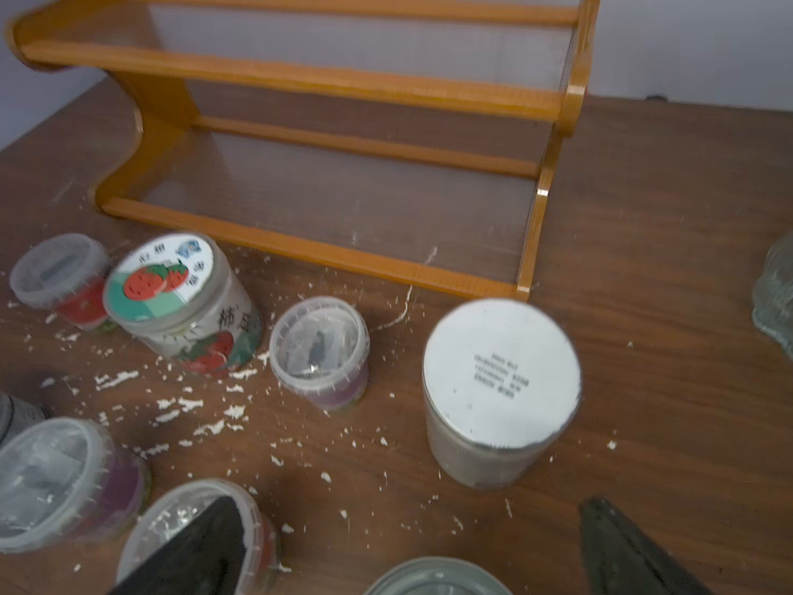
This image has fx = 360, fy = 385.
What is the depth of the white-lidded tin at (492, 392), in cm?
18.8
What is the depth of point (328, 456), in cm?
27.3
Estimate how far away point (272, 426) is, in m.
0.289
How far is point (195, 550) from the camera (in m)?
0.078
